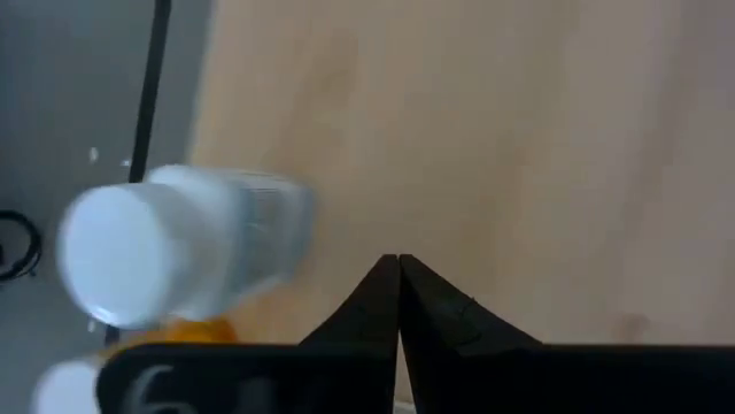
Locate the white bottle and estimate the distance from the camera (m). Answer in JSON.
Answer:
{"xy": [173, 259], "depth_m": 0.086}

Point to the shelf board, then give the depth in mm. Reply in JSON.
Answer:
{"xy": [482, 138], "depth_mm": 140}

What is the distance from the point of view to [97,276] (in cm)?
8.4

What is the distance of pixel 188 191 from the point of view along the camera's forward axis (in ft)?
0.33

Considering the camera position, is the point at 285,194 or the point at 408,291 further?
the point at 285,194

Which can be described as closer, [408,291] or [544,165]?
[408,291]

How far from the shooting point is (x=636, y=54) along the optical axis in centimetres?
12.4

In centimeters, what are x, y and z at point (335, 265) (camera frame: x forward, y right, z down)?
(15.8, -1.4, 2.3)

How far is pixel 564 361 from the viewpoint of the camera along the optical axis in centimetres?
3.5

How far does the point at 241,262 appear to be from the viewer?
0.11 meters

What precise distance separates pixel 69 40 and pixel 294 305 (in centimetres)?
76.2

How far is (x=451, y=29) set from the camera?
139mm

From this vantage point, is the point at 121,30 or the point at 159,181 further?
the point at 121,30

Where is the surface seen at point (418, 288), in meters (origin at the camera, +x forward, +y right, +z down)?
(0.083, 0.011, 0.017)

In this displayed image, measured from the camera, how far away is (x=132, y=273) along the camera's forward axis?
8.2cm

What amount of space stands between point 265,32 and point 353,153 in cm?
6.4

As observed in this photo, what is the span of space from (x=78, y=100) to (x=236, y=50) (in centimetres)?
67.9

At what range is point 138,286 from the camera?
0.08 meters

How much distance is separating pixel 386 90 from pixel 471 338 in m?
0.11
